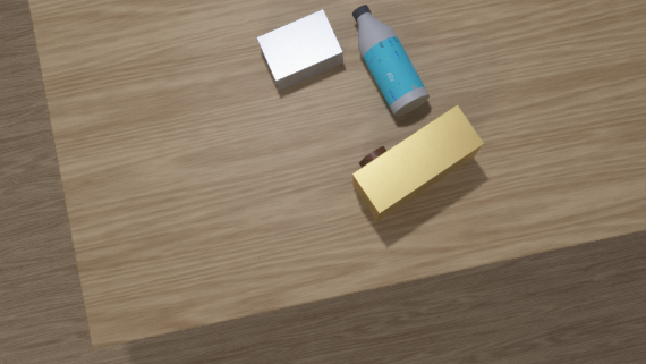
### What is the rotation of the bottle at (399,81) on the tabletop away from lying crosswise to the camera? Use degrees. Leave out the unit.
62

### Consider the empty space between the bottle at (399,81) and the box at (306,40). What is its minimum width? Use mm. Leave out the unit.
29

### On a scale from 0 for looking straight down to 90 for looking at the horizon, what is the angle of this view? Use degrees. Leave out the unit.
10

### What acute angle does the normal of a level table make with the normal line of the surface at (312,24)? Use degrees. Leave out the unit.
0

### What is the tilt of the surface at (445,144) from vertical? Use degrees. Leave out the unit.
90

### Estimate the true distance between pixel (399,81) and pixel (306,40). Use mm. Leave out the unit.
171

